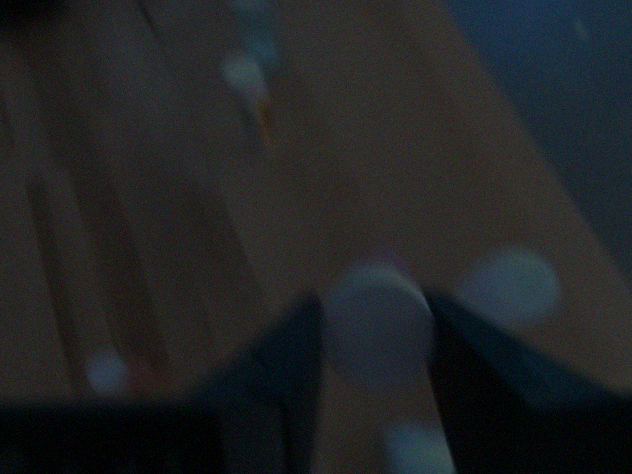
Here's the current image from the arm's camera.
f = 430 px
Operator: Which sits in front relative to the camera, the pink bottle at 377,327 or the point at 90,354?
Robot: pink bottle at 377,327
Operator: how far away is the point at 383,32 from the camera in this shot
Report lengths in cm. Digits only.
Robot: 30.4
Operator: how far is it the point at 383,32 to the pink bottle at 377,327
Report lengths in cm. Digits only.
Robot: 27.1
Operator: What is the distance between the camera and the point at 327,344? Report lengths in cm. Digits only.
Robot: 9.5
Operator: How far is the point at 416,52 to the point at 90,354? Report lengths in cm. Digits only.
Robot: 37.5
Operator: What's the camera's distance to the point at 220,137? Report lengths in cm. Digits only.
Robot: 28.1
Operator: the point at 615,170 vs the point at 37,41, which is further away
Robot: point at 615,170
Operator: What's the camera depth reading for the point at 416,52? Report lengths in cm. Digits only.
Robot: 29.9
